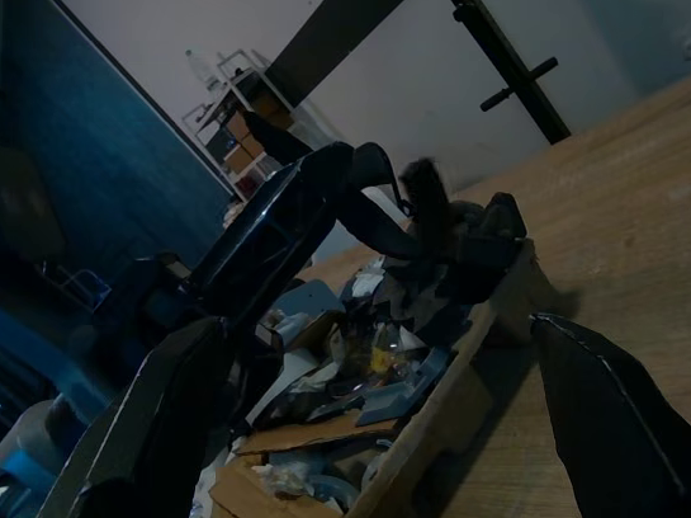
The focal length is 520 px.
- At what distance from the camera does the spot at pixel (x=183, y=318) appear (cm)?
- 21.8 centimeters
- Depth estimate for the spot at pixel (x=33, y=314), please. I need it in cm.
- 21.3 centimeters
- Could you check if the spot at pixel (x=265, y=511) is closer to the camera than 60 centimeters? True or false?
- True
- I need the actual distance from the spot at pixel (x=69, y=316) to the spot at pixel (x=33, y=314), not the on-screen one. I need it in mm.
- 14 millimeters
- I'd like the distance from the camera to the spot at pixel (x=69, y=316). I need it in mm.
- 221 millimeters
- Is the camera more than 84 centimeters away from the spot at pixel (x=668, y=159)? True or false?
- False
